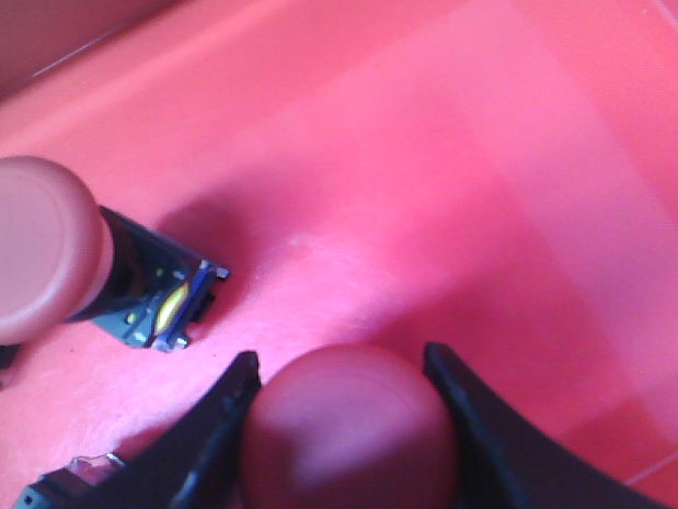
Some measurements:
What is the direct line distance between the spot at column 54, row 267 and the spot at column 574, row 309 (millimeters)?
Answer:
roughly 139 millimeters
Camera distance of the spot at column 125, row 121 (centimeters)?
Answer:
About 19.3 centimeters.
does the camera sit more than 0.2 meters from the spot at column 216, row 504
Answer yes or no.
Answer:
No.
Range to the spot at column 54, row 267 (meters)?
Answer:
That's 0.105 meters.
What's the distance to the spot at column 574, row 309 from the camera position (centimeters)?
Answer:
Approximately 16.3 centimeters.
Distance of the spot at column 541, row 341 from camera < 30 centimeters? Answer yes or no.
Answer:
Yes.
